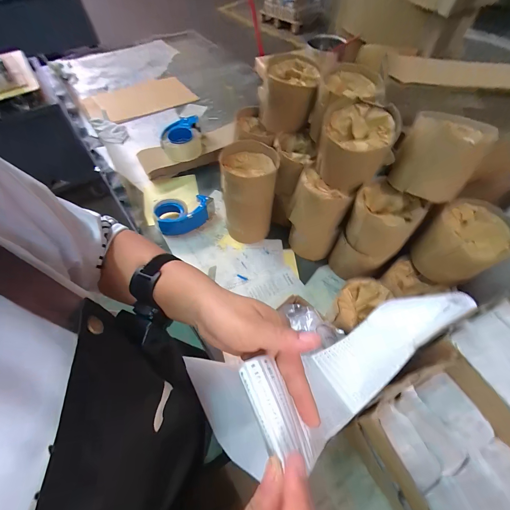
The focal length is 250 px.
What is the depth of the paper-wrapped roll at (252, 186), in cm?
61.8
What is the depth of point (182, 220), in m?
0.650
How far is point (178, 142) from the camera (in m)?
0.774
